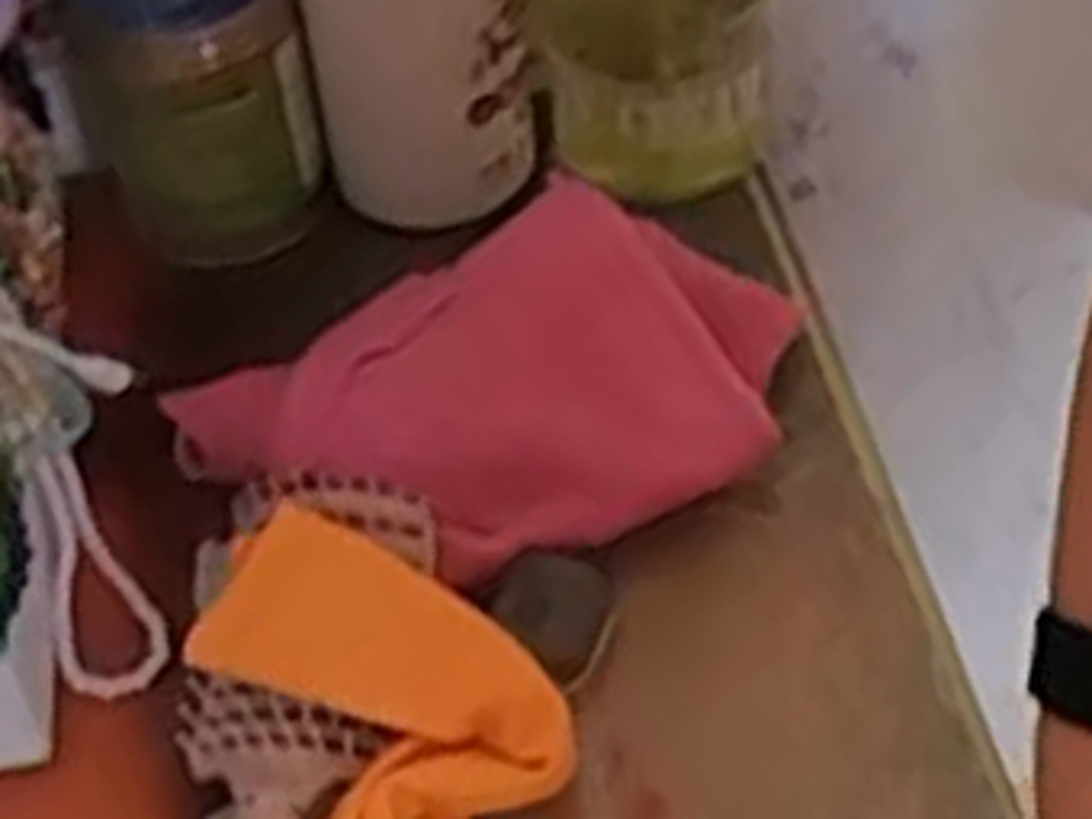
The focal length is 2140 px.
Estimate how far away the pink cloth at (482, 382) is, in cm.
75.7
